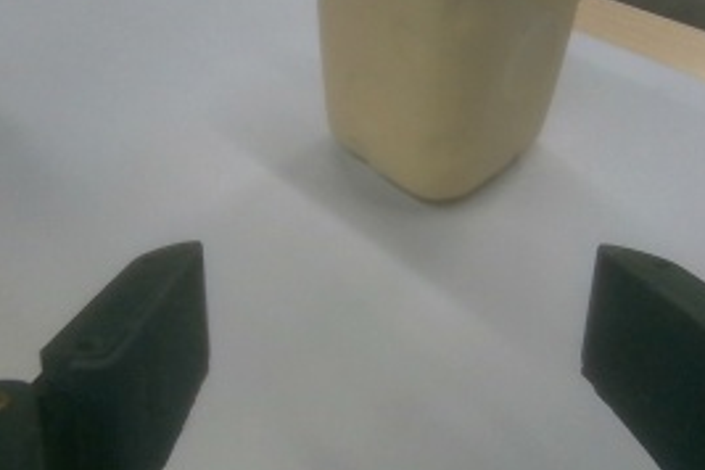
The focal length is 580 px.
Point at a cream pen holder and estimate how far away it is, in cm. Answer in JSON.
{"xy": [444, 17], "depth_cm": 18.5}
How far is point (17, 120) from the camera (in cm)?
30.5
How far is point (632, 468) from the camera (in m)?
0.181
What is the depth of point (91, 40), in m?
0.358
